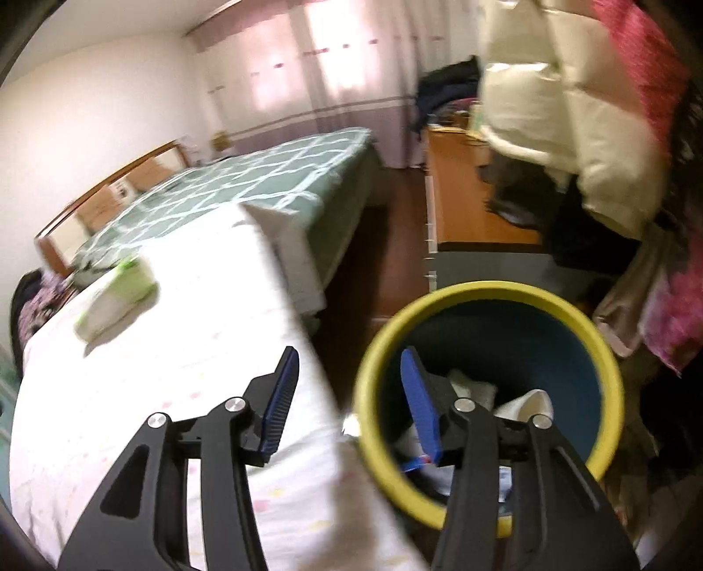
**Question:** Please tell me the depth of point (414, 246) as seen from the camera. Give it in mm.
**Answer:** I'd estimate 1634 mm.

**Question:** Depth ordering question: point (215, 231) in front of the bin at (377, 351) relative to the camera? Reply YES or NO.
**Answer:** NO

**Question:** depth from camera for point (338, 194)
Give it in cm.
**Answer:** Roughly 117.5 cm.

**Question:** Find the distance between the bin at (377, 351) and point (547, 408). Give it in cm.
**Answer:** I'd say 22.1 cm.

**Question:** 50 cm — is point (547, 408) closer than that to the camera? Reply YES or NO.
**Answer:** YES

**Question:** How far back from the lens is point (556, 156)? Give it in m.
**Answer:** About 0.197 m from the camera.

